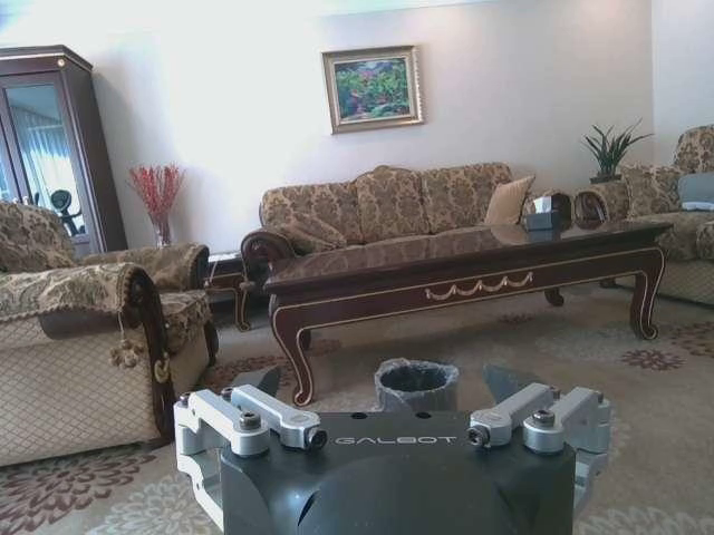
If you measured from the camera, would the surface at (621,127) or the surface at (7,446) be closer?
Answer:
surface at (7,446)
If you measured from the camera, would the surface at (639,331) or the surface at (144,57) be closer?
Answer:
surface at (639,331)
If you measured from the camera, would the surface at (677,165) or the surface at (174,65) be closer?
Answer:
surface at (677,165)
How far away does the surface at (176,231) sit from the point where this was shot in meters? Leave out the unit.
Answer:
3.62
